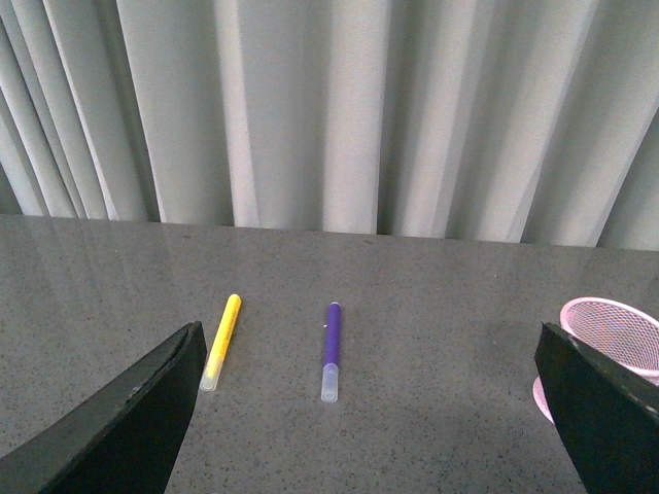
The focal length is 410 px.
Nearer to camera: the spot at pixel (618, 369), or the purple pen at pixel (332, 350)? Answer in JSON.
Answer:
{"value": "spot at pixel (618, 369)"}
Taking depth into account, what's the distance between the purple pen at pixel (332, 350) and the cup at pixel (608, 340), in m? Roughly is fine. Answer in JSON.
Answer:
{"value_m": 0.25}
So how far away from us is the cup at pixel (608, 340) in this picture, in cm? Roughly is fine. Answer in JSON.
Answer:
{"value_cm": 36}
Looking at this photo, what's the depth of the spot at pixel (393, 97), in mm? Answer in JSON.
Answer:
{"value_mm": 583}
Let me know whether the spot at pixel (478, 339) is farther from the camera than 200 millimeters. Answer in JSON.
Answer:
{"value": true}
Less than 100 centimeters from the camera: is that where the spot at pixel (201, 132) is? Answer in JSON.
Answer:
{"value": true}
